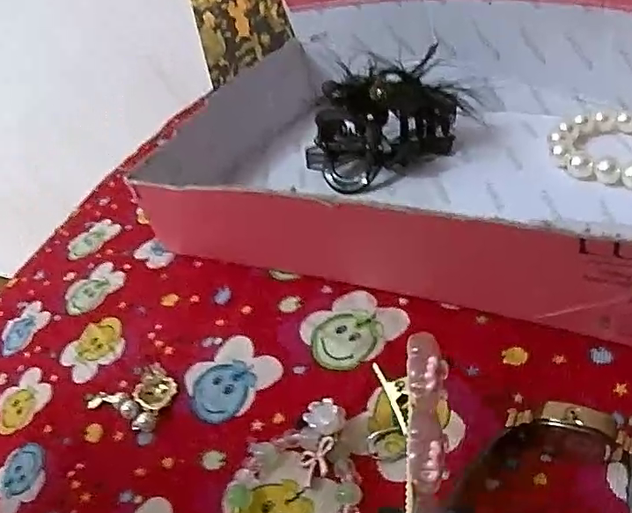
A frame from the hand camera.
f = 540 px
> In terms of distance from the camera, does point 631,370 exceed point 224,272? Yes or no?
no
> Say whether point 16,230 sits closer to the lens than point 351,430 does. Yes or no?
no
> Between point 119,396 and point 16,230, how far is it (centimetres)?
I get 103.7 cm.
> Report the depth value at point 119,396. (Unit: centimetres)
About 21.2 cm from the camera.
